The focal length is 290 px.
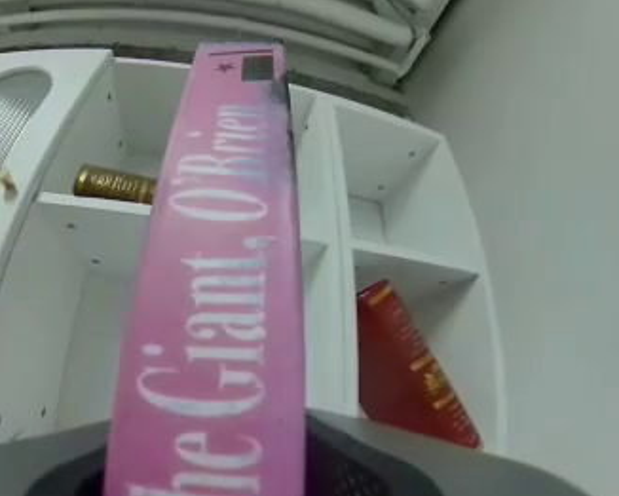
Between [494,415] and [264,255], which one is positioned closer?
[264,255]

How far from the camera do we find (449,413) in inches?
13.01

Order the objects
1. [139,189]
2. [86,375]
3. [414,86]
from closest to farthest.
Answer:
1. [139,189]
2. [86,375]
3. [414,86]

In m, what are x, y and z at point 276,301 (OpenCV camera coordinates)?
(-0.008, 0.013, 0.067)

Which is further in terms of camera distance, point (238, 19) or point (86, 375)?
point (238, 19)

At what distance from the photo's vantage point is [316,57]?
1220mm

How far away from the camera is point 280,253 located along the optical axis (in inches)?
2.90

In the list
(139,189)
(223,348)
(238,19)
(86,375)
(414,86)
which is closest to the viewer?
(223,348)

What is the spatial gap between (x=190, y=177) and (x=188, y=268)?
0.102ft

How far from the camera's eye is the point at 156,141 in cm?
56.1

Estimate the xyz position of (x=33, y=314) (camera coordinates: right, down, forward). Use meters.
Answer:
(-0.364, 0.086, 0.265)

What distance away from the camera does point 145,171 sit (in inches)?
22.46

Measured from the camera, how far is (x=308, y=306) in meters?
0.416

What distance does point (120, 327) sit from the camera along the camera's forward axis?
16.93 inches

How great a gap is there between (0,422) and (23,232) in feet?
0.787

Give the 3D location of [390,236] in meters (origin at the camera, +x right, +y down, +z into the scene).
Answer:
(0.205, -0.030, 0.744)

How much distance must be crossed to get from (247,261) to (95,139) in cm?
52.6

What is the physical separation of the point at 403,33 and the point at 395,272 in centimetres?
98.4

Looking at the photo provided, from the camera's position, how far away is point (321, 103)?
53.5 cm

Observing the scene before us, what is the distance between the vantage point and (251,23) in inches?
35.59

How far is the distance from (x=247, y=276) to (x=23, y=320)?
1.277 ft

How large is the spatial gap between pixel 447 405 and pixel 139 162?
73.1 cm

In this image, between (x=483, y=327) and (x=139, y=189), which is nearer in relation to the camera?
(x=139, y=189)
